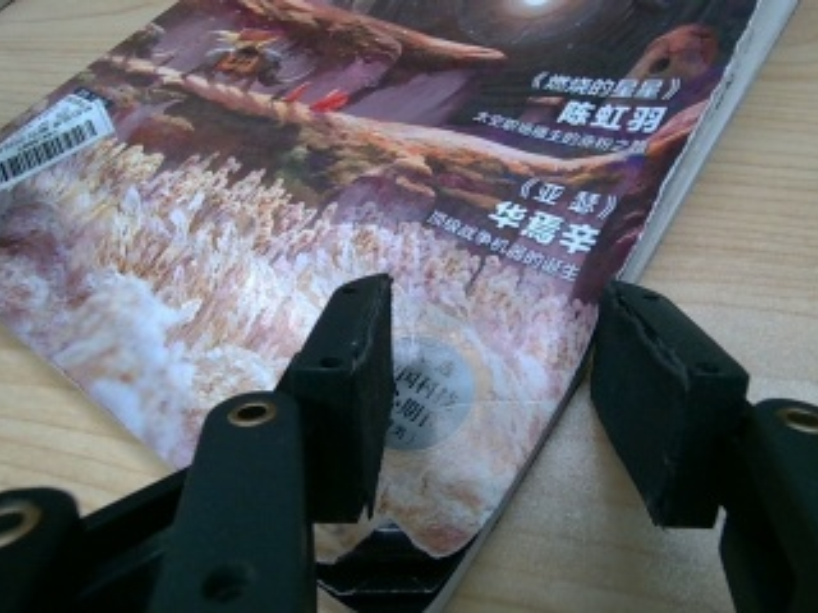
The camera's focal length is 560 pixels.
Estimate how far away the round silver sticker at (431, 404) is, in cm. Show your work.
Physical size ~ 1.8 cm
Edges: (428, 445), (437, 340)
Apparent size = sqrt((437 - 428)**2 + (445 - 340)**2) = 105 px
Depth = focal length * physical size / apparent size = 560 * 1.8 / 105 = 9.6 cm
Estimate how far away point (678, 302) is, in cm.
11.4
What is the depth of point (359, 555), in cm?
8.3
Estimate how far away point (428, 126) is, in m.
0.138
